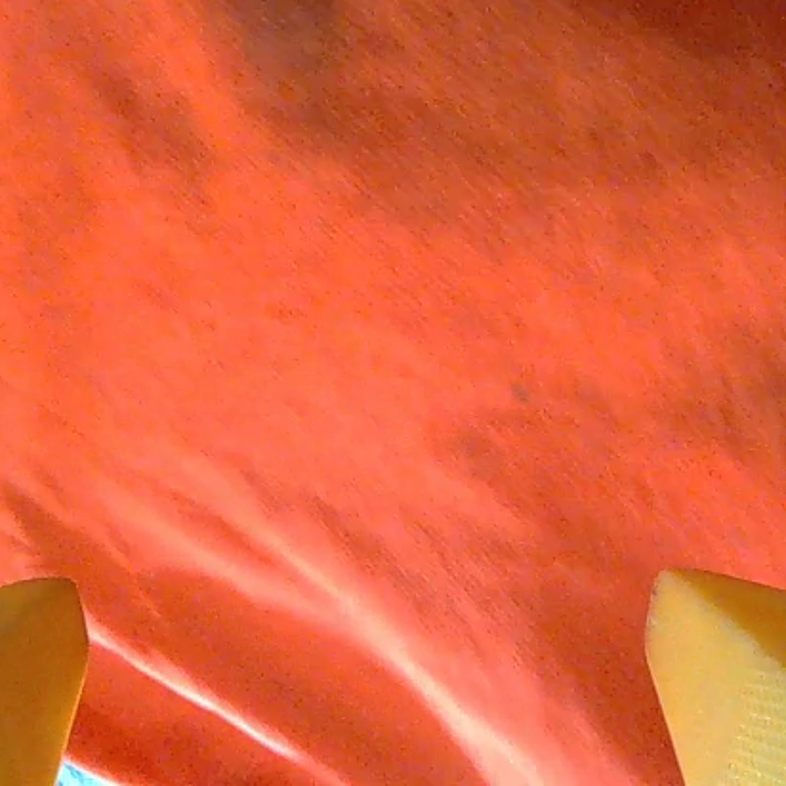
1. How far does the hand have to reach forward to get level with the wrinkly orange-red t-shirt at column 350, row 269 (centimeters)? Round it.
approx. 6 centimeters
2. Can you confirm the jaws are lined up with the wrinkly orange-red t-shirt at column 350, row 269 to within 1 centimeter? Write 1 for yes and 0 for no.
0
